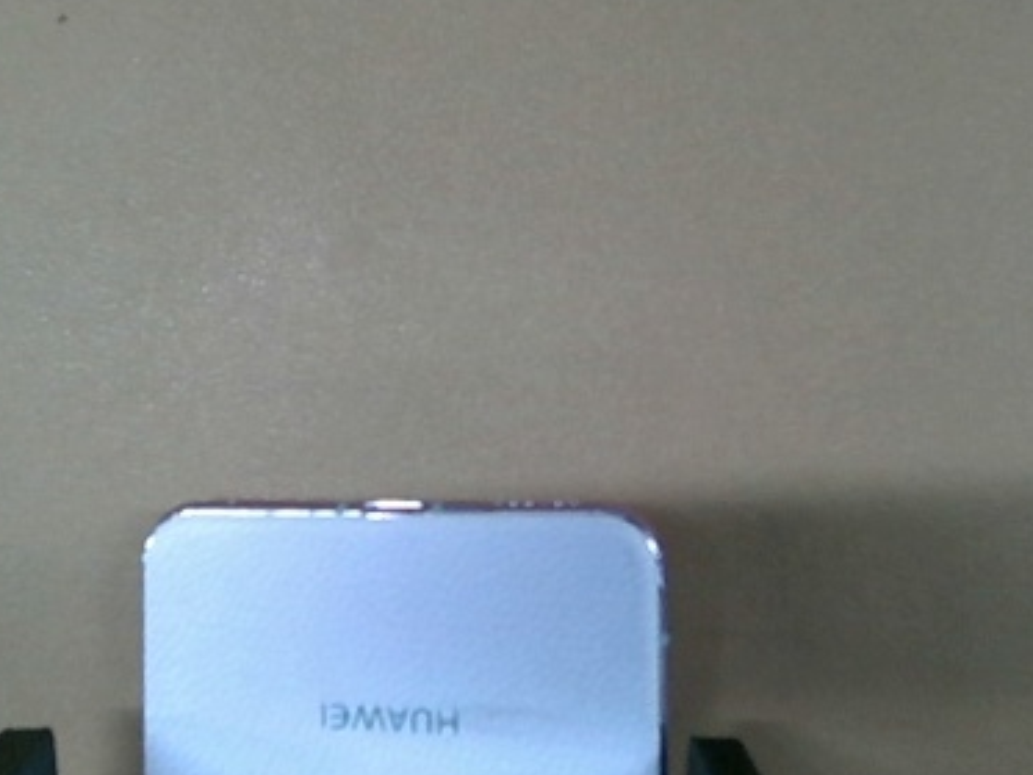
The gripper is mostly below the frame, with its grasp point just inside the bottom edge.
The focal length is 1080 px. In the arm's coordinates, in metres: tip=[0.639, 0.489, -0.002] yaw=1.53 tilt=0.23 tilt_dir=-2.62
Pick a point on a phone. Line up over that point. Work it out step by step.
Phone: pixel (408, 770)
Spot straight below the gripper: (382, 762)
Gap right in the image: about 0.007 m
Gap up in the image: about 0.004 m
Image right, in the arm's axes = (cos(yaw), sin(yaw)) = (cos(1.53), sin(1.53)) = (0.041, 0.999)
Image up, in the arm's axes = (-sin(yaw), cos(yaw)) = (-0.999, 0.041)
Move = gap right * image right + gap up * image up = 0.007 * (0.041, 0.999) + 0.004 * (-0.999, 0.041) = (-0.004, 0.007) m
Target = tip + move = (0.639, 0.489) + (-0.004, 0.007) = (0.635, 0.496) m
Length of the move = sqrt((-0.004)^2 + 0.007^2) = 0.008 m
Lined up before the move (within 0.02 m)? 0.008 < 0.02, so yes
